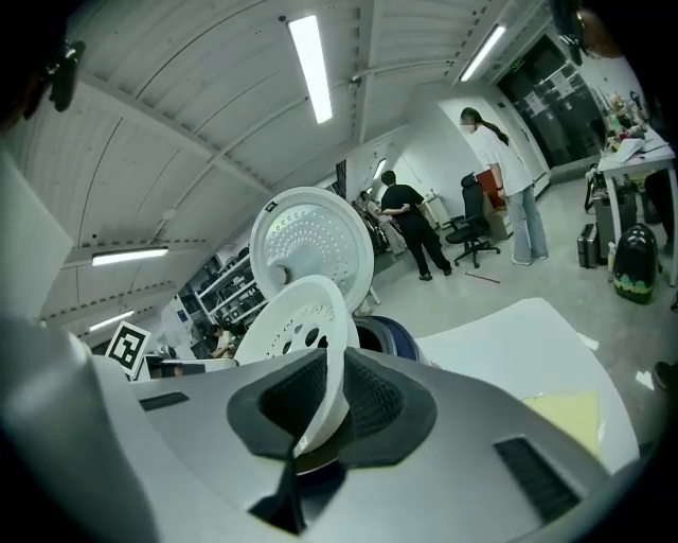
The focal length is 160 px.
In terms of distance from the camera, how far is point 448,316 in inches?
53.11

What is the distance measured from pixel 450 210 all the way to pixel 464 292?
2512mm

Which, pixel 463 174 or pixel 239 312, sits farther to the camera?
pixel 239 312

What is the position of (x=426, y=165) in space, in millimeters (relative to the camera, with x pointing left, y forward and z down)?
(-2042, 2913, -2267)

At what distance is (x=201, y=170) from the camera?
149.6cm

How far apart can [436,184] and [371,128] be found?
6.011 ft

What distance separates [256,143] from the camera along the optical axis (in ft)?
5.64

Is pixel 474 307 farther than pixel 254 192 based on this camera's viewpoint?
No

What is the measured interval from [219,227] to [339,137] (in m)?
3.06

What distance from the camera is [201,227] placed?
254.6 centimetres

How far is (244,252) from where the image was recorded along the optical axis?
2835mm

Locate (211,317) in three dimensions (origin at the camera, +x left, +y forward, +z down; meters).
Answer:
(2.565, 2.791, 1.033)

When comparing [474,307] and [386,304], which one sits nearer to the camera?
[474,307]

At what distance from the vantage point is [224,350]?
2230mm

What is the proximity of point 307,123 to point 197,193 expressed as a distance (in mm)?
1904

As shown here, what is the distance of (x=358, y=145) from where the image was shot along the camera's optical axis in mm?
2715

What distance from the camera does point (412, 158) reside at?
3127mm
